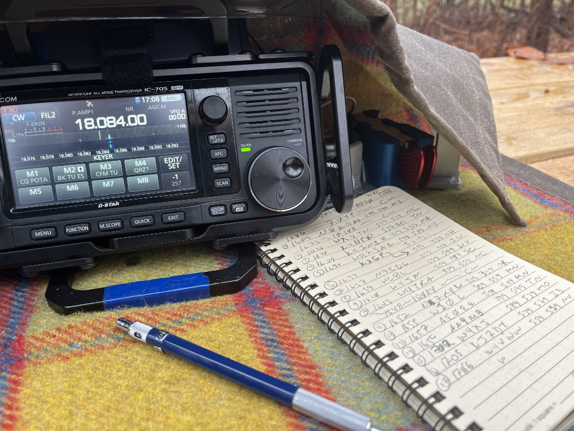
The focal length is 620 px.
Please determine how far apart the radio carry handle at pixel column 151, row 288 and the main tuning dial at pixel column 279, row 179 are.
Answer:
79 mm
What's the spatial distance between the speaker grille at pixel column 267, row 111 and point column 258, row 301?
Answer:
92 mm
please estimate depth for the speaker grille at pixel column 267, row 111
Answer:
302 mm
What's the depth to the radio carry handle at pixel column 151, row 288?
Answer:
281 mm
